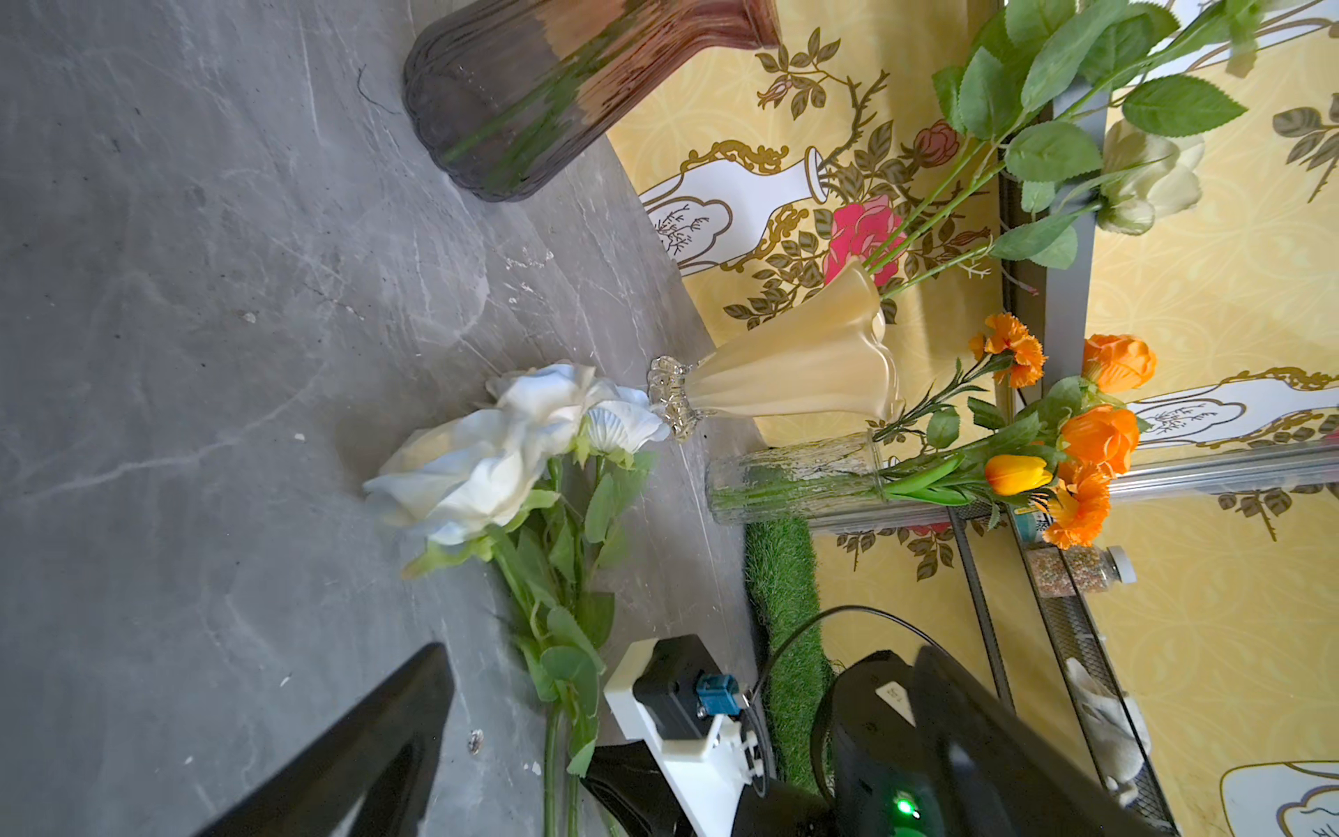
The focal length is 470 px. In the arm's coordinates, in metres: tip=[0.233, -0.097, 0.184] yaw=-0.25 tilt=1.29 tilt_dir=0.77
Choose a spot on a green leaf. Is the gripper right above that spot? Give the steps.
Green leaf: at (1174, 106)
Where the gripper would land: (249, 671)
Error right in the picture: about 0.192 m
Error up in the picture: about 0.273 m
Picture right, in the arm's axes = (cos(yaw), sin(yaw)) = (cos(-0.25), sin(-0.25)) = (0.969, -0.247)
Picture up, in the arm's axes = (-sin(yaw), cos(yaw)) = (0.247, 0.969)
Move = error right * picture right + error up * picture up = 0.192 * (0.969, -0.247) + 0.273 * (0.247, 0.969) = (0.253, 0.217) m
New position = tip + move = (0.233, -0.097) + (0.253, 0.217) = (0.486, 0.120) m
Length of the move = sqrt(0.253^2 + 0.217^2) = 0.333 m
Lined up (within 0.02 m)? 0.333 >= 0.02, so no
